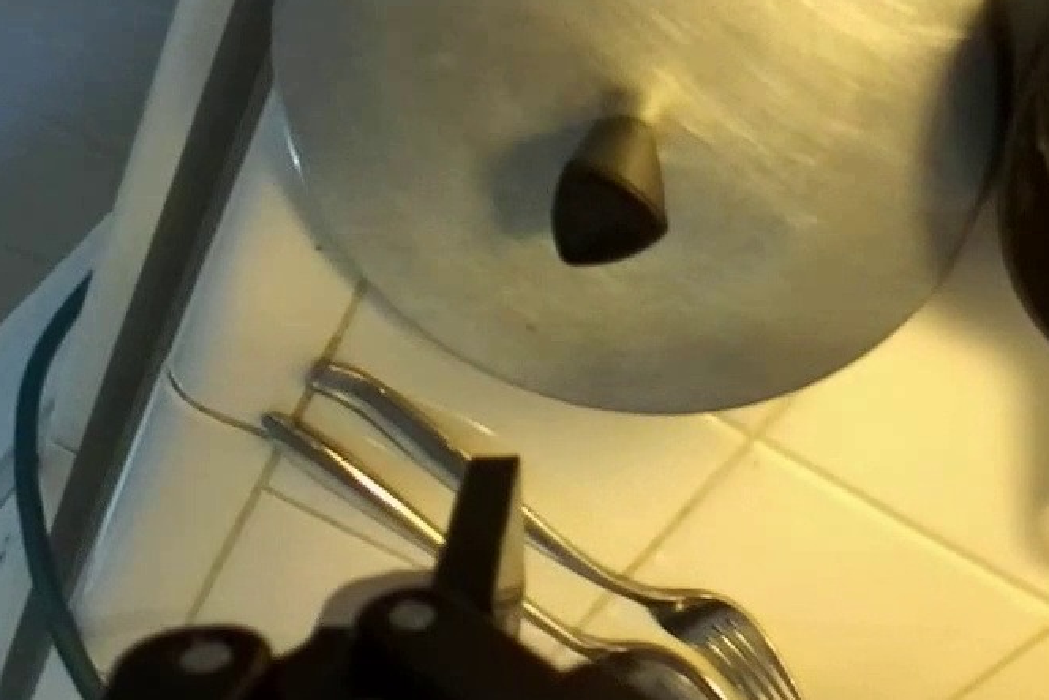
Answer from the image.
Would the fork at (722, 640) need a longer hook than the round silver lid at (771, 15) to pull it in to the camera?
yes
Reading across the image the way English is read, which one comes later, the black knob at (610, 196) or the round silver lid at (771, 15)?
the round silver lid
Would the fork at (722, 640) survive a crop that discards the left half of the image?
yes
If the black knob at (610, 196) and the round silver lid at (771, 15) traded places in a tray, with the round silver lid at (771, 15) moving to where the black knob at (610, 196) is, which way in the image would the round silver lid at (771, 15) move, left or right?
left
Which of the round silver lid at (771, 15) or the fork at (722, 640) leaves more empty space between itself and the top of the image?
the fork
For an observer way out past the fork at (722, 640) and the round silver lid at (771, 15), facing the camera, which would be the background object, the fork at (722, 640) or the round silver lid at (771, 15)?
the round silver lid
